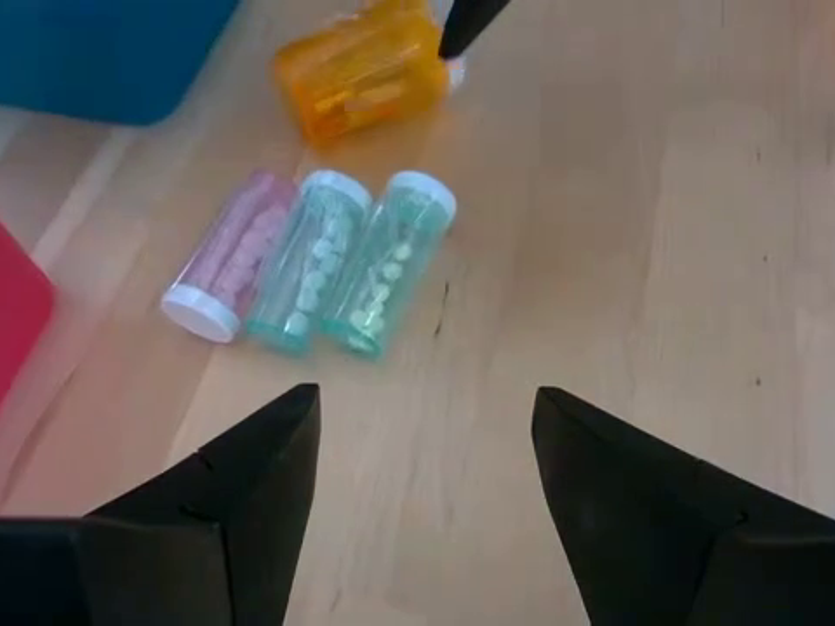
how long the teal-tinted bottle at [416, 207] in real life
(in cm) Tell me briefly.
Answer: About 6.6 cm.
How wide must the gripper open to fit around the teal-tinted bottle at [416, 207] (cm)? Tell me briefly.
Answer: roughly 2.5 cm
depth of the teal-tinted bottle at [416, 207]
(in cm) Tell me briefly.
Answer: About 19.6 cm.
